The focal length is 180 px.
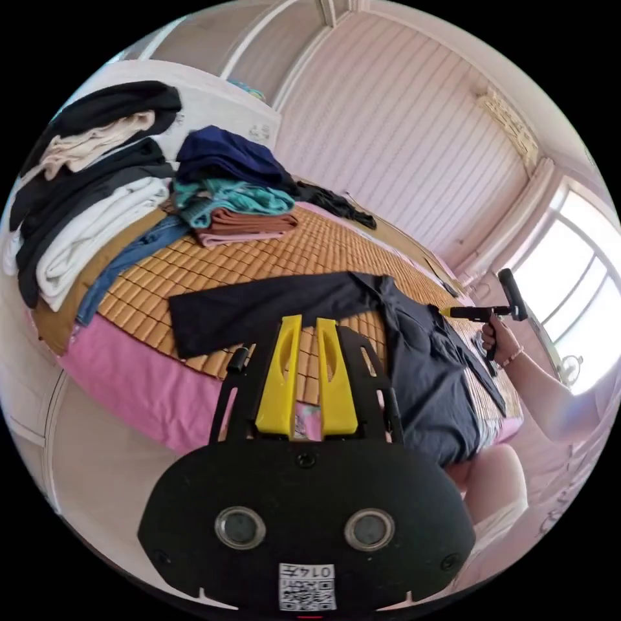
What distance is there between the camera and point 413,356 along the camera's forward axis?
449 mm

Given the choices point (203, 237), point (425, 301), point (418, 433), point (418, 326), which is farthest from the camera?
point (425, 301)

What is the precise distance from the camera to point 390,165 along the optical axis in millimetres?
1477

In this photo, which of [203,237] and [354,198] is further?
[354,198]

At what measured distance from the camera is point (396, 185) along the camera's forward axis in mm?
1624

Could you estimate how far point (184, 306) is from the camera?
0.29m

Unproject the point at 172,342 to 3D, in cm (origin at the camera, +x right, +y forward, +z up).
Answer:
(-23.1, 24.6, -4.2)

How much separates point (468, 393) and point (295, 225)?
0.83 m

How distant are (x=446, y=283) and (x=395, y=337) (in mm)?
1274

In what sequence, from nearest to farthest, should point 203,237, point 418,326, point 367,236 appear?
point 203,237
point 418,326
point 367,236

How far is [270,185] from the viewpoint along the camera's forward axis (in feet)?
1.19

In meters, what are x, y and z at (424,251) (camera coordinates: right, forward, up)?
(1.295, 1.792, 0.757)

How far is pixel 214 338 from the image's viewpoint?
280 millimetres

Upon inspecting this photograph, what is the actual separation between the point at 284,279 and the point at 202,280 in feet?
0.63

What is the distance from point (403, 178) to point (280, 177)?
2.04 meters

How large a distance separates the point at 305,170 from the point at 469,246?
243.0cm

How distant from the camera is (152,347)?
0.23m

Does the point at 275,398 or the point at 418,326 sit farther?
the point at 418,326

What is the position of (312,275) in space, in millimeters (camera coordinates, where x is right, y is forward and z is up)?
(-1, 498, 116)

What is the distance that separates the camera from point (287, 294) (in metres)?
0.41

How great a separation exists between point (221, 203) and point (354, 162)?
77.22 inches

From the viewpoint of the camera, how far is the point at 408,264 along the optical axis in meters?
1.07

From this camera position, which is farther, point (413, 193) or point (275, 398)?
point (413, 193)
